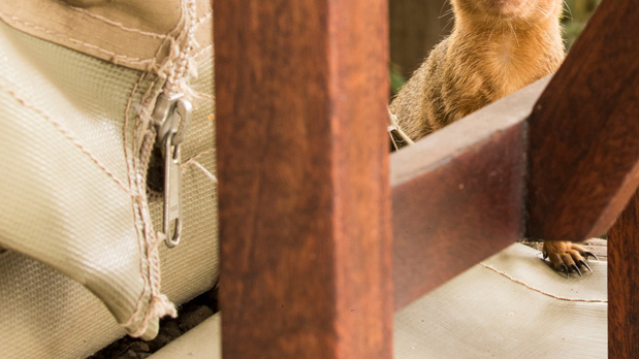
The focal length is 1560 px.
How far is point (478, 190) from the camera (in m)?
0.488
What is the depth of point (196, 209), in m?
0.615
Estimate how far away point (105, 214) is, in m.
0.522
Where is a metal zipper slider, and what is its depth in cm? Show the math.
Location: (172, 158)
Endpoints: (170, 94), (172, 246)
Span in pixels = sqrt((172 - 170)^2 + (246 - 94)^2) = 152 px
Real span: about 5.3 cm
Depth = focal length * real span / span in pixels = 1560 * 5.3 / 152 = 54.4 cm
